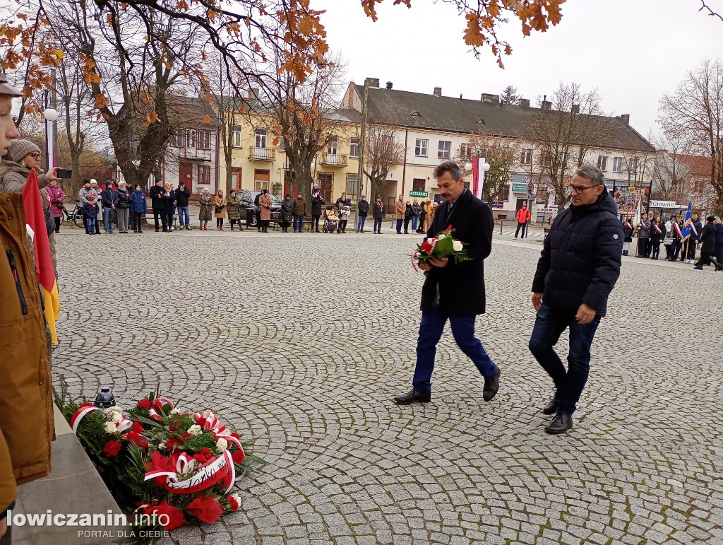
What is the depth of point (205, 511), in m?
2.898
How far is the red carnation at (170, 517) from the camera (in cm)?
283.6
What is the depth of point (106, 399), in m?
3.561
